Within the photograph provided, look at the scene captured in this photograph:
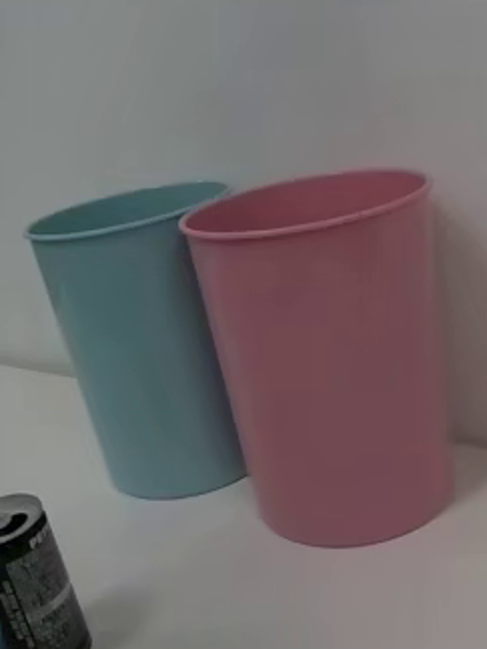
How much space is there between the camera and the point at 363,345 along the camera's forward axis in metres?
0.47

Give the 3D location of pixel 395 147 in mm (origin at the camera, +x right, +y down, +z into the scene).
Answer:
(109, -125, 569)

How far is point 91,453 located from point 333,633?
1.168 feet

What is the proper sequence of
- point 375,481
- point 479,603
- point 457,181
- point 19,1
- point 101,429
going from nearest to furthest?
point 479,603
point 375,481
point 457,181
point 101,429
point 19,1

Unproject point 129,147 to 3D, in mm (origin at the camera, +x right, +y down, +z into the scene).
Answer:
(-103, -161, 744)

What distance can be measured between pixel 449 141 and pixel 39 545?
0.37 metres

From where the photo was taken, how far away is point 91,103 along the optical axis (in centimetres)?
75.3

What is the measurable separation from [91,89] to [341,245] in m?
0.40

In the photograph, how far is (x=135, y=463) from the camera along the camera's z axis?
625 millimetres

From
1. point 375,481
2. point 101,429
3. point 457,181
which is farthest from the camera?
point 101,429

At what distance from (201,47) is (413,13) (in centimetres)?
18.9

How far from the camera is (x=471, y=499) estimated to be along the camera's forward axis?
1.777 feet

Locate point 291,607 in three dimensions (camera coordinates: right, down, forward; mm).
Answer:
(29, 174, 471)

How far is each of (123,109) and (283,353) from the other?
0.35 metres

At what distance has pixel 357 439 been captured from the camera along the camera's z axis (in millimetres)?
487

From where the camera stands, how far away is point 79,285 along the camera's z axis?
0.57 metres

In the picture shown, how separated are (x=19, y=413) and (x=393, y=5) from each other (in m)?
0.57

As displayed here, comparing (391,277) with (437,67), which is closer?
(391,277)

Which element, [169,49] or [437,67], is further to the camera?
[169,49]

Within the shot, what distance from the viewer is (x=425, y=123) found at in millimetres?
548

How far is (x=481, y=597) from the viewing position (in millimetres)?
443

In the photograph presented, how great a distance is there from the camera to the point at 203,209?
556mm
